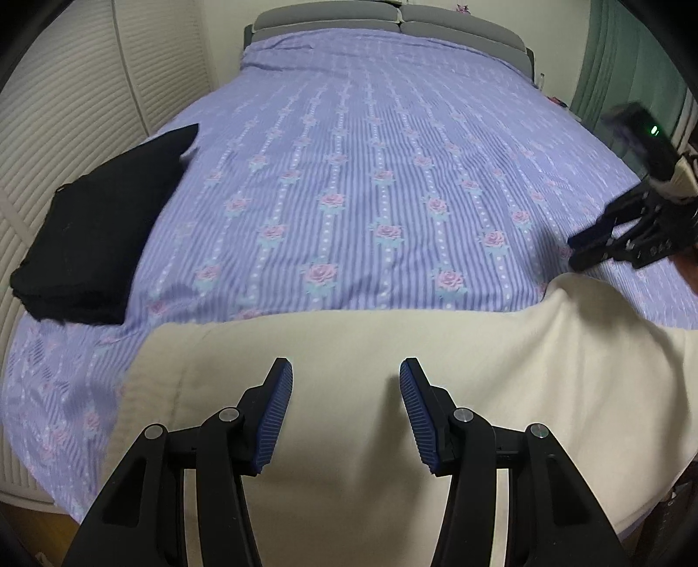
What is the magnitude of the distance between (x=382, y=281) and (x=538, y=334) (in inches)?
5.15

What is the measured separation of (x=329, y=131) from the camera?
0.338m

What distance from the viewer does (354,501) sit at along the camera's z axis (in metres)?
0.109

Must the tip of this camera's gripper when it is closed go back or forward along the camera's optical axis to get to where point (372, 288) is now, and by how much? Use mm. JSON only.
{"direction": "forward", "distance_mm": 70}

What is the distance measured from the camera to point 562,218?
0.243 metres

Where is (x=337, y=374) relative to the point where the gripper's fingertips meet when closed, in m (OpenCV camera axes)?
(-0.005, 0.010, 0.019)

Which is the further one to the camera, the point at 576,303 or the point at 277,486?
the point at 576,303

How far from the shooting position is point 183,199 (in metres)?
0.267

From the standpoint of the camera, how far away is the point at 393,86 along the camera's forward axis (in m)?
0.487

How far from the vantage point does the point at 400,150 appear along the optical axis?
305 millimetres

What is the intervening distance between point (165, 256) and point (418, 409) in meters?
0.262

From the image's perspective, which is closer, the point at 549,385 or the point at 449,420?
the point at 449,420

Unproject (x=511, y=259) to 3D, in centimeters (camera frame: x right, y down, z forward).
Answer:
(15.3, -3.3, 21.2)

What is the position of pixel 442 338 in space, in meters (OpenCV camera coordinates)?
(0.061, 0.027, 0.162)

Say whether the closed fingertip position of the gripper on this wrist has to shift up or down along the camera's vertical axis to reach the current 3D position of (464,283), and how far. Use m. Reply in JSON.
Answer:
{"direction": "up", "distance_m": 0.044}

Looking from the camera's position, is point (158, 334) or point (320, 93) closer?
point (158, 334)

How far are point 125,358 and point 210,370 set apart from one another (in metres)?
0.118

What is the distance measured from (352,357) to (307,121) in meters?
0.382

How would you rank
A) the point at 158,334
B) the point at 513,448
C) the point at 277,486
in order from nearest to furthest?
the point at 513,448
the point at 277,486
the point at 158,334

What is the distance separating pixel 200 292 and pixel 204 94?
2.196 m

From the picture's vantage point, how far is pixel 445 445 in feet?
0.220

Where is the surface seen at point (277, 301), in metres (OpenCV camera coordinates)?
(-0.052, 0.004, 0.199)

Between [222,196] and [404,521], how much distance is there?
12.99 inches

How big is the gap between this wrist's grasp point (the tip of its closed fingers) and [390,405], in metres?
0.037

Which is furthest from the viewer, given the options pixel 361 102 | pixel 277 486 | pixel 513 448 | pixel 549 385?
pixel 361 102

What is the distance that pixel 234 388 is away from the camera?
139 mm

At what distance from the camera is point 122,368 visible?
0.169 meters
